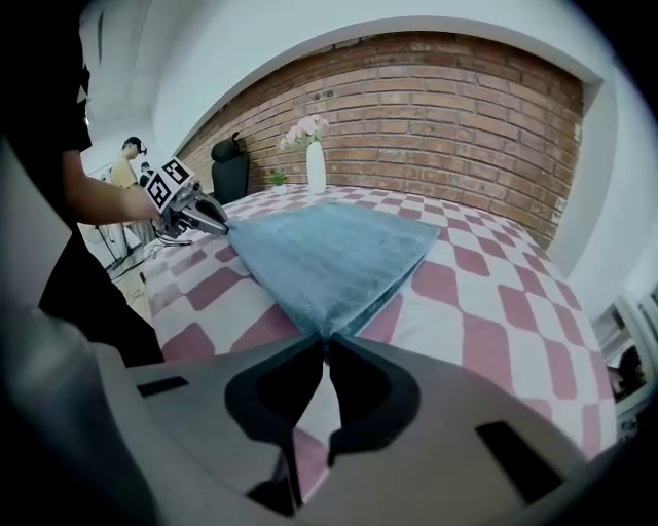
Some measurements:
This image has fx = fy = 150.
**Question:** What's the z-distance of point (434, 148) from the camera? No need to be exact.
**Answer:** About 17 in

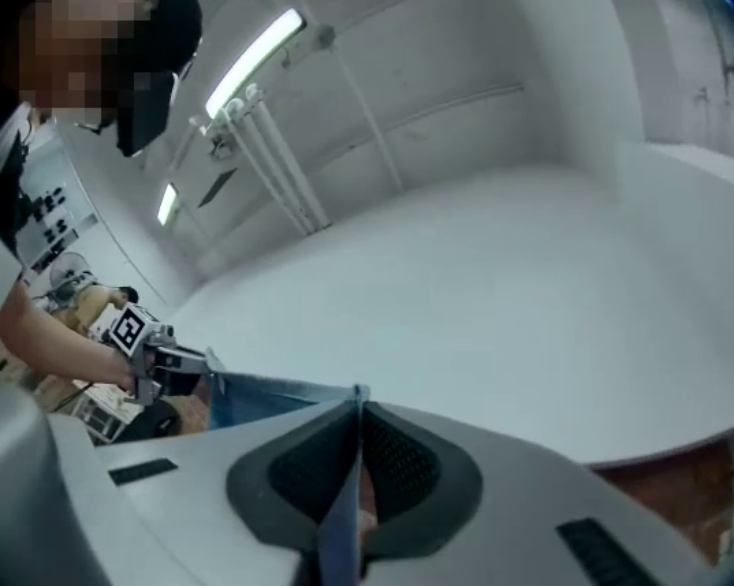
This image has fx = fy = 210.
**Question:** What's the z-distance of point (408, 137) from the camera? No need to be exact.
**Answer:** About 52 in

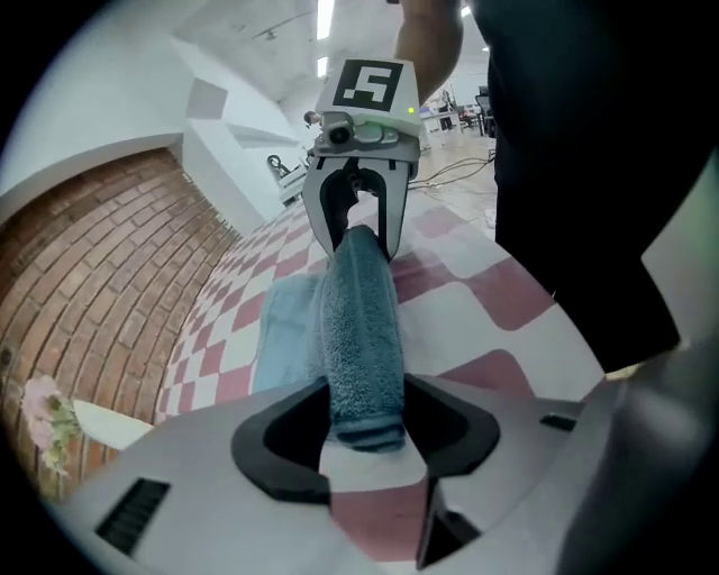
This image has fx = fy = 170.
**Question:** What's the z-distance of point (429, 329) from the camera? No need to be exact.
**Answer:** About 6 in

